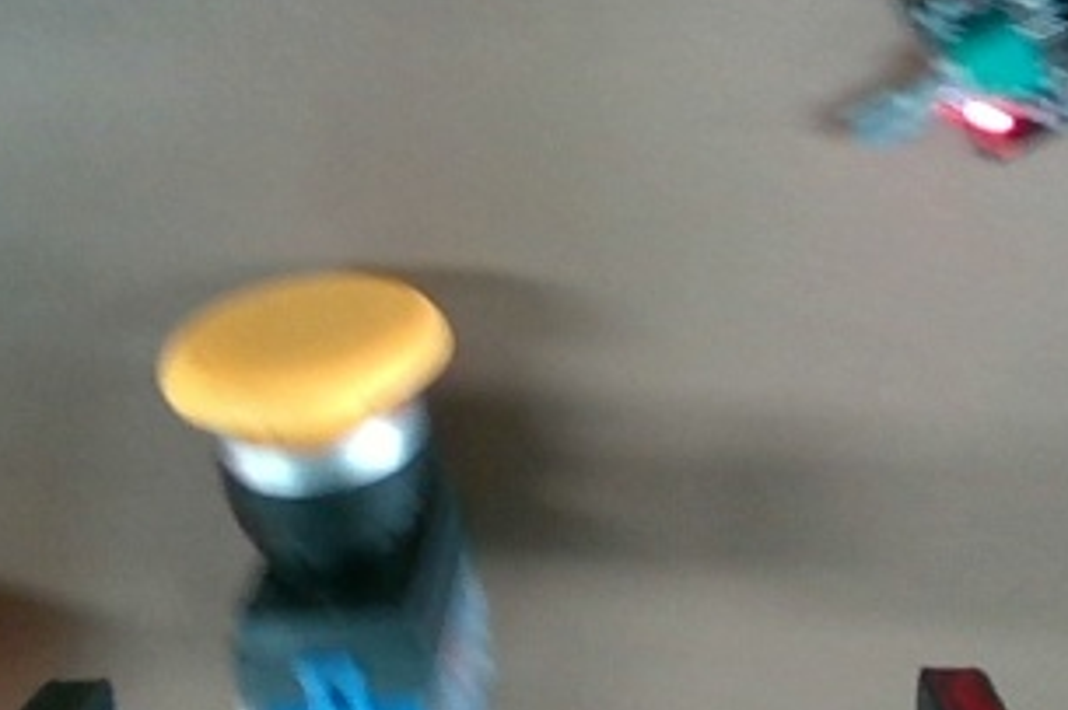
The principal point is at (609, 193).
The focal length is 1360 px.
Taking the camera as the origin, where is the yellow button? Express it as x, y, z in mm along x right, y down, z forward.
(-44, 23, 186)

